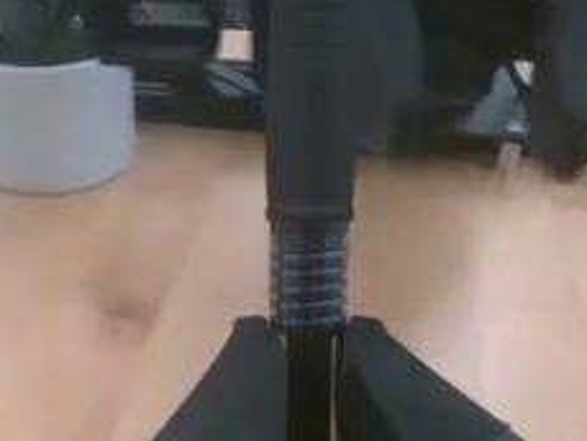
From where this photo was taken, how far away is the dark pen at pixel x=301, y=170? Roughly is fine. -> about 9 centimetres
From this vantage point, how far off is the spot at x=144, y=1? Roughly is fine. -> about 21 centimetres
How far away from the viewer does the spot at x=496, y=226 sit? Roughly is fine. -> about 46 centimetres
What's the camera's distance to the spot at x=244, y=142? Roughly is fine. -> about 53 centimetres
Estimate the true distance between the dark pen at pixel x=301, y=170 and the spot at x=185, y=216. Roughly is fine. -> about 36 centimetres
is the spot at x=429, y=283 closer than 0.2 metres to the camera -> no
